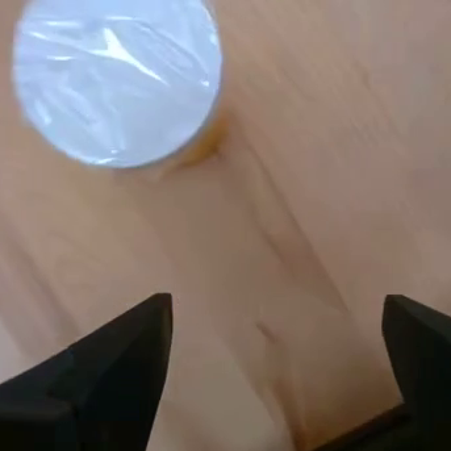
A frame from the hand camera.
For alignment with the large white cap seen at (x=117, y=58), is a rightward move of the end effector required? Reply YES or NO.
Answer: NO.
